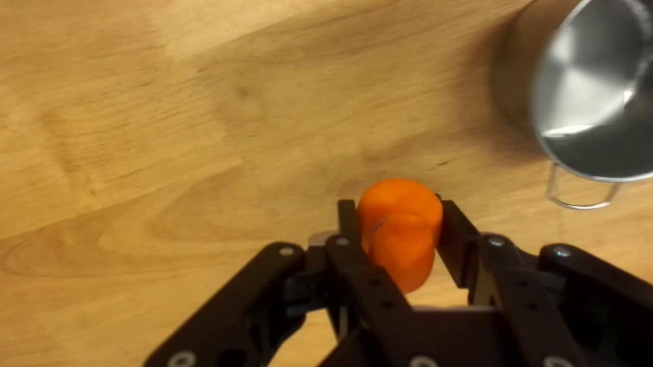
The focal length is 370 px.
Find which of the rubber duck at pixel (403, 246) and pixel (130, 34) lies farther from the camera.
Pixel (130, 34).

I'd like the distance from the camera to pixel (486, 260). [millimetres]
Roughly 114 mm.

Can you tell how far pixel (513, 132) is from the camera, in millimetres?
Roughly 241 mm.

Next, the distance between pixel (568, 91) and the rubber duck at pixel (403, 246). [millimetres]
Roughly 167 mm.

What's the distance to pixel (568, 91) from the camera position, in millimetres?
Roughly 227 mm.

